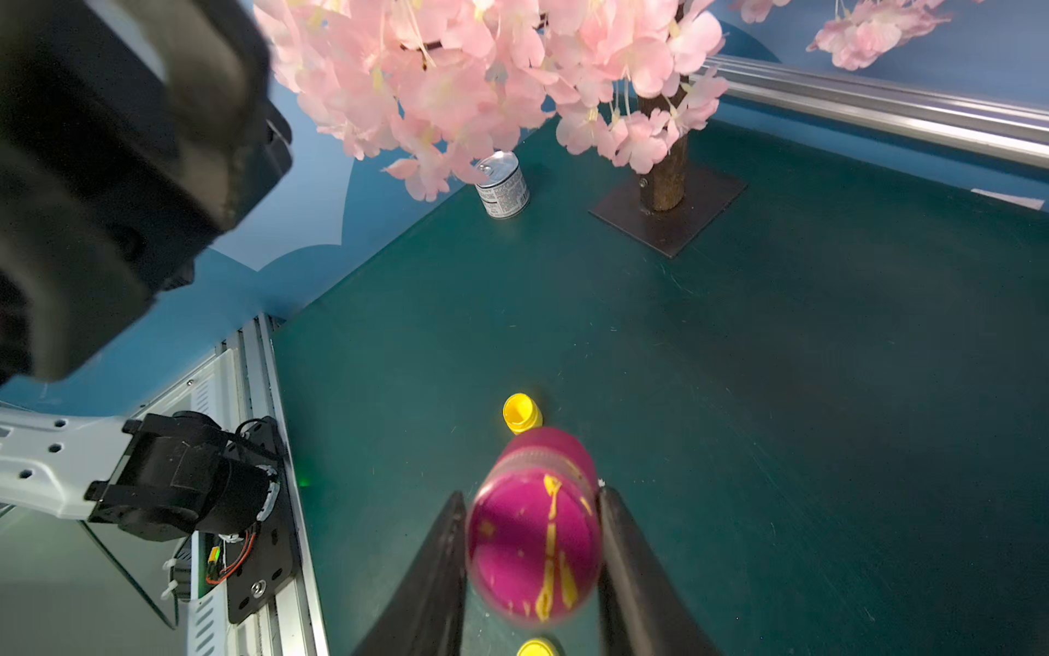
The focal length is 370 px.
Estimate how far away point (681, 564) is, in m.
0.279
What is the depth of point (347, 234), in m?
0.622
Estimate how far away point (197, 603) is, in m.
0.375
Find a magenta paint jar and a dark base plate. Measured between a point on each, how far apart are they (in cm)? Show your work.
Magenta paint jar: at (533, 527), depth: about 8.2 cm
Dark base plate: at (668, 228), depth: about 46.4 cm
Gap across the image: about 22.6 cm
Depth gap = 46.4 - 8.2 = 38.2 cm
Total distance = sqrt(gap across the image^2 + depth gap^2) = sqrt(22.6^2 + 38.2^2) = 44.4 cm
